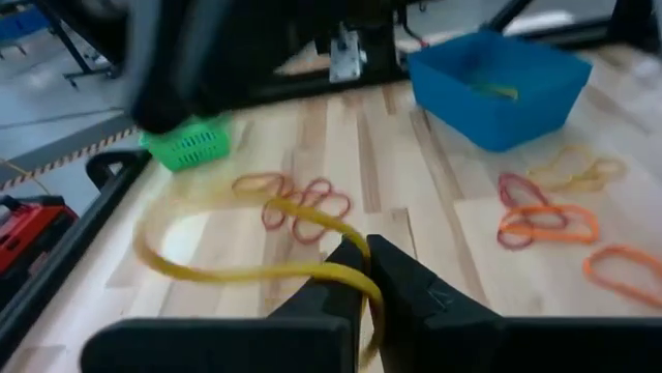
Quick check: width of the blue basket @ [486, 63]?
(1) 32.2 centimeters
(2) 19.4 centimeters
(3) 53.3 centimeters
2
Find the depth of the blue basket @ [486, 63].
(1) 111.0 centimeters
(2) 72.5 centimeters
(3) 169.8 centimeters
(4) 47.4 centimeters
4
